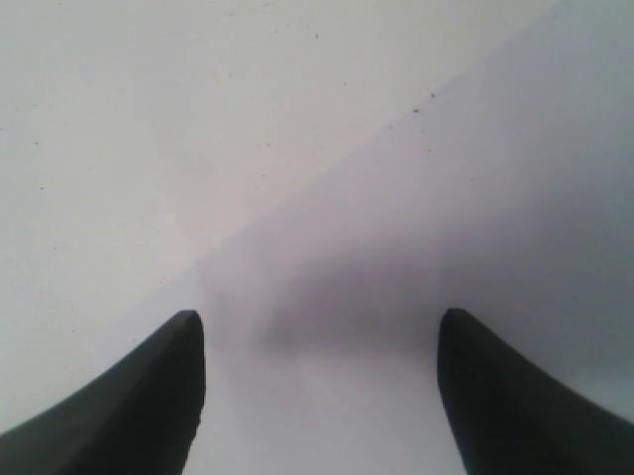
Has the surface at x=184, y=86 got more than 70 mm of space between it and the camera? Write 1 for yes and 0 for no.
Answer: 1
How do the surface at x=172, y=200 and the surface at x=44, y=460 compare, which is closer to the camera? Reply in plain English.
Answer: The surface at x=44, y=460 sits closer.
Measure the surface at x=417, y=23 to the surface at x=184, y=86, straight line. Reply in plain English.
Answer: Close to 66 mm.
